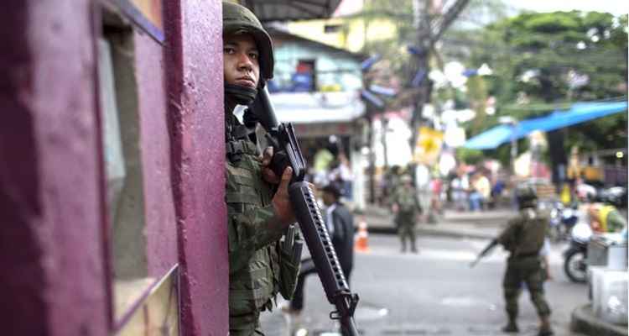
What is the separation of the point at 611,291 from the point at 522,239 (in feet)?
3.24

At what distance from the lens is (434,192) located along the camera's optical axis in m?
22.5

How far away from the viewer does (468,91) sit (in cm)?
2631

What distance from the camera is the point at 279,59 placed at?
2181 cm

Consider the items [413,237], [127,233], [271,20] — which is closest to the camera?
[127,233]

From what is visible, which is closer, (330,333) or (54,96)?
(54,96)

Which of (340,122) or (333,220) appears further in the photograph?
(340,122)

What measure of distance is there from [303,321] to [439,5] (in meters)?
13.5

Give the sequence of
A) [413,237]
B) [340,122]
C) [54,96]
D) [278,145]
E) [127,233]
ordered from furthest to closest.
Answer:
[340,122] > [413,237] > [278,145] > [127,233] > [54,96]

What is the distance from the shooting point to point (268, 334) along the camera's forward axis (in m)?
6.32

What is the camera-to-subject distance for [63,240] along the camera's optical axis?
737 millimetres

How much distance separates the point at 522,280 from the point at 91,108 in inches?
264

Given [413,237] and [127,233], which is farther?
[413,237]

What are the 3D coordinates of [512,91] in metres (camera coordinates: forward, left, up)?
(28.64, -8.75, 3.36)

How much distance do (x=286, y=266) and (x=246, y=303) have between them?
0.91 feet

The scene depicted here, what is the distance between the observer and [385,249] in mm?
13930

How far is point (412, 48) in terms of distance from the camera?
1759 cm

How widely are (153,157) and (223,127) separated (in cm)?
72

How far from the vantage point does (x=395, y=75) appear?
21594mm

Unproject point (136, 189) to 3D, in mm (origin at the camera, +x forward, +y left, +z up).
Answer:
(1133, 312, -37)

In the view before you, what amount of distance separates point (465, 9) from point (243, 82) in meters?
17.0

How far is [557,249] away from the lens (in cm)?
1388

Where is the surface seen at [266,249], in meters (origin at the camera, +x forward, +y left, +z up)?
(2.19, 0.16, -0.28)
